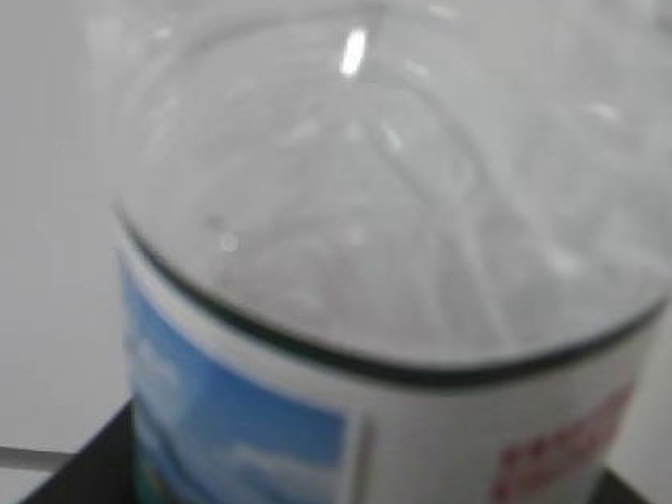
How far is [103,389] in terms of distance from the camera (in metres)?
0.33

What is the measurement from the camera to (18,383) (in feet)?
1.06

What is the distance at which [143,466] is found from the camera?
94 millimetres

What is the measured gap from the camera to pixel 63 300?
32.5 cm

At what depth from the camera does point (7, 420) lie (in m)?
0.32

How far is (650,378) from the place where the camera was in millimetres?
216

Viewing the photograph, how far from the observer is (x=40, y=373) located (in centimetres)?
32.5

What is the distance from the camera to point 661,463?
208 mm
